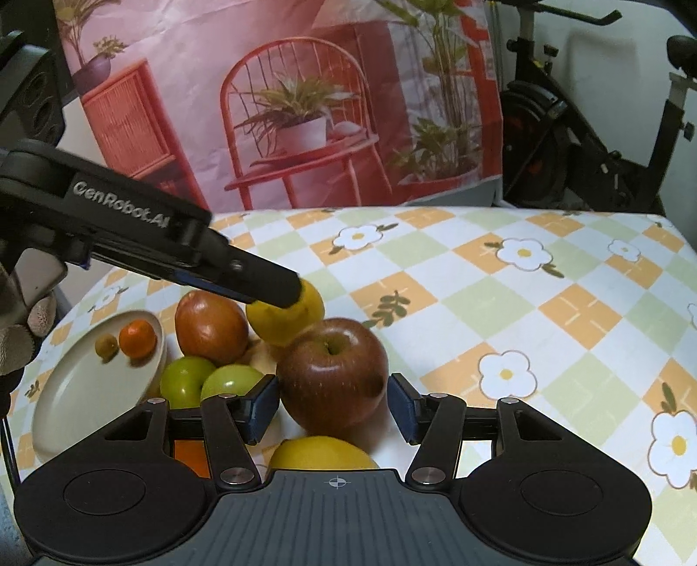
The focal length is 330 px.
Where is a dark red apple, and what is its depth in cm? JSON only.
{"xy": [332, 372], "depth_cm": 13.9}
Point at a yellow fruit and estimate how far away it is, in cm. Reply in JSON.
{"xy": [274, 325], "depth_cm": 22.1}
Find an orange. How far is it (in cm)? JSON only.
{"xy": [136, 337], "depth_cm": 26.9}
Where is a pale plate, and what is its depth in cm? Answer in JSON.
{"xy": [86, 392], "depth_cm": 26.2}
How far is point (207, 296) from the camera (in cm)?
23.7
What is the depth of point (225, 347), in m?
0.230
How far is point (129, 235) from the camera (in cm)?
8.4
